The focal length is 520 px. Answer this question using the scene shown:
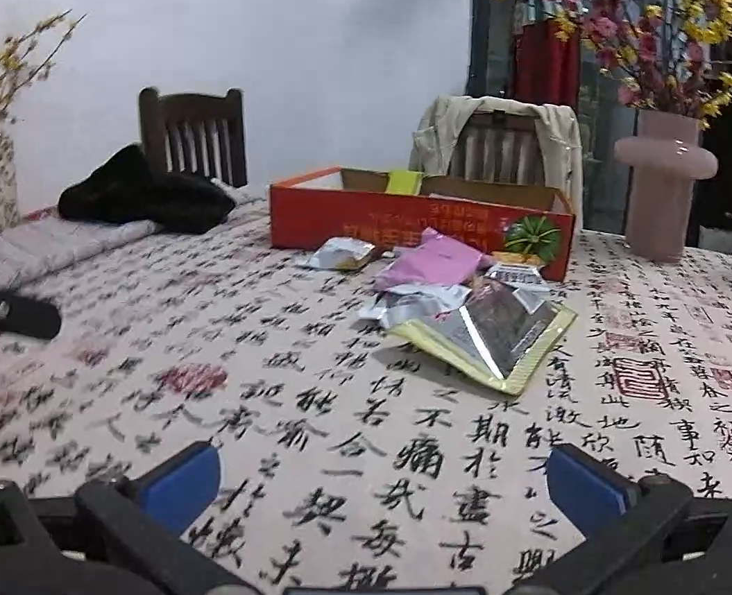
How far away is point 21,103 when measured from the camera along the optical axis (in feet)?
2.36

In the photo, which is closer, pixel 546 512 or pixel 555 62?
pixel 546 512

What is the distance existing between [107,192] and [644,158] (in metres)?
0.73

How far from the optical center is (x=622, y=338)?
14.42 inches

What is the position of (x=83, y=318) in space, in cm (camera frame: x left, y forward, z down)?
(22.6, 36.9, 1.4)

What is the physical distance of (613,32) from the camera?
0.53 meters

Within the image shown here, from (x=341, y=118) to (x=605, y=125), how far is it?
3.737ft

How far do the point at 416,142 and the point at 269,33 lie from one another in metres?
0.62

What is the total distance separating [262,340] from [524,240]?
0.28 meters

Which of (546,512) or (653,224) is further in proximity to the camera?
(653,224)

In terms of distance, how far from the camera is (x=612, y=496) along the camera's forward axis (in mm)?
89

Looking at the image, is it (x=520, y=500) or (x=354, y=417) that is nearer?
(x=520, y=500)

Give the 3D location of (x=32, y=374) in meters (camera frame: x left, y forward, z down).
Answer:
(0.217, 0.283, 0.046)

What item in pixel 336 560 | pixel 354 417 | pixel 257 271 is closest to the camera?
pixel 336 560

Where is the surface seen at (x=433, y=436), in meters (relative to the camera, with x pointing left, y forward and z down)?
(-0.033, 0.247, 0.068)

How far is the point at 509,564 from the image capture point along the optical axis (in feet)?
0.55

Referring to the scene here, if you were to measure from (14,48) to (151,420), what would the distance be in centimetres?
63.2

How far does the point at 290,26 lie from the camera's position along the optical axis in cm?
165.5

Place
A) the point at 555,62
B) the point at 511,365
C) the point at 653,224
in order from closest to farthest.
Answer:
the point at 511,365, the point at 653,224, the point at 555,62

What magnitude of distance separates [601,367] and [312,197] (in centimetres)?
34.2

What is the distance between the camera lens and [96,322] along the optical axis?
36.6 cm

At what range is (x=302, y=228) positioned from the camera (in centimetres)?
55.5

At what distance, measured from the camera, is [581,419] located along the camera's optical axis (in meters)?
0.26
